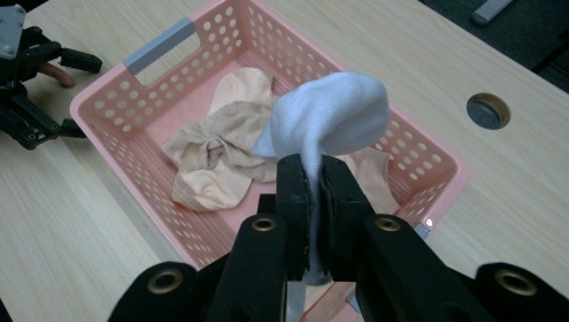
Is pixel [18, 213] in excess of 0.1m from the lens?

Yes.

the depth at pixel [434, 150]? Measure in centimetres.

24.5cm, roughly.

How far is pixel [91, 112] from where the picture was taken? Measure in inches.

Roughly 10.9in from the viewpoint.

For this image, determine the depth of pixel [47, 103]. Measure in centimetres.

Approximately 36.5cm.

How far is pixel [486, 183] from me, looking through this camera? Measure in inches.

About 12.3in from the camera.

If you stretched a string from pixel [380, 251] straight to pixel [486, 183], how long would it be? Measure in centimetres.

Straight line: 31.8cm.

